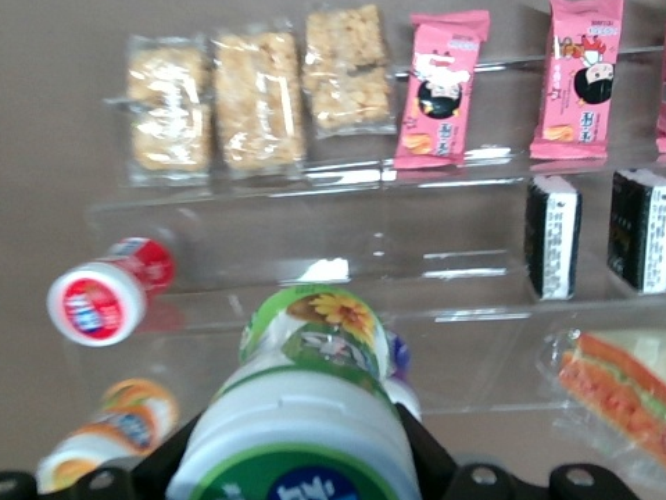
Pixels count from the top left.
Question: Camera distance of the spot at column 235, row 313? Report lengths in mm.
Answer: Maybe 482 millimetres.

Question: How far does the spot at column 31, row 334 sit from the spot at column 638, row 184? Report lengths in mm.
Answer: Just about 569 millimetres.

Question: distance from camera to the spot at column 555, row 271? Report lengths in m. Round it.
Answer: That's 0.35 metres.

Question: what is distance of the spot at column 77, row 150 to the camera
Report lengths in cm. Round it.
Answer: Estimated at 50 centimetres.

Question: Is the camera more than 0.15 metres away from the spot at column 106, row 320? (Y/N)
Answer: Y

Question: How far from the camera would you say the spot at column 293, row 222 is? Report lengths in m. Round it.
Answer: I'd estimate 0.50 metres.

